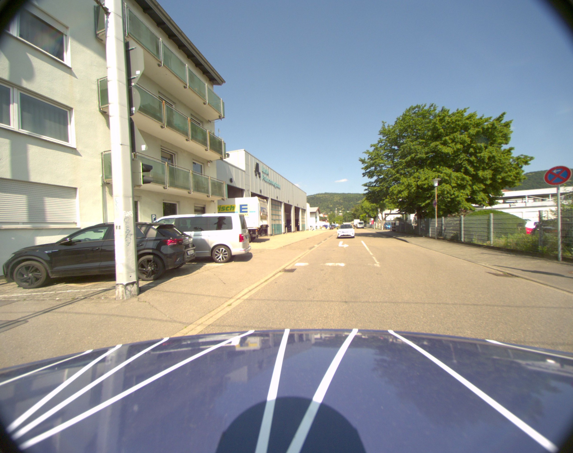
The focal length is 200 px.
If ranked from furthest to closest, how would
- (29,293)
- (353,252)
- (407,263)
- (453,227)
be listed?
(453,227)
(353,252)
(407,263)
(29,293)

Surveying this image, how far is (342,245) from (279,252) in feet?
20.5

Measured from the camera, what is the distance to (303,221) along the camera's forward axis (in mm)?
43551

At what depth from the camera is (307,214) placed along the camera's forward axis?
1833 inches

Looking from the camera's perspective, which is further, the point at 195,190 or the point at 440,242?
the point at 440,242

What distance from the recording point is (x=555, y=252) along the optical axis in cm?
764

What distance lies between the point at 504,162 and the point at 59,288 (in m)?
25.0

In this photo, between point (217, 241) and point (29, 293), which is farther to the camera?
point (217, 241)

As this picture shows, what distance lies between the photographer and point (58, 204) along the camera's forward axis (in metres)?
6.63

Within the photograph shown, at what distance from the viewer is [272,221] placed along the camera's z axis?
2612 cm

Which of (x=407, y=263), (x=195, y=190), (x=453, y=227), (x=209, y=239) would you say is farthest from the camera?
(x=453, y=227)

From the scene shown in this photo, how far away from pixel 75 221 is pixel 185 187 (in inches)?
168

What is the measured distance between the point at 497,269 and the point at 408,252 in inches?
178

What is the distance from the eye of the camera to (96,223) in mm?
7578

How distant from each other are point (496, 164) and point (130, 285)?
74.5 feet

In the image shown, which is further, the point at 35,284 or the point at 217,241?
the point at 217,241

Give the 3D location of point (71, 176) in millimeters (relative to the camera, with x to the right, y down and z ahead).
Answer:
(-7388, -1782, 6868)

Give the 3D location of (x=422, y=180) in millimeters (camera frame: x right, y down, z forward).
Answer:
(10746, -3846, 16061)

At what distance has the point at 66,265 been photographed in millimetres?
4830

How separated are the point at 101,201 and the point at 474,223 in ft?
59.4

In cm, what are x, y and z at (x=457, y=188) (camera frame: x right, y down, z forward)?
(1271, -300, 1504)

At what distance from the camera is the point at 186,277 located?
241 inches

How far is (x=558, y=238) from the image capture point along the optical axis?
6839 mm
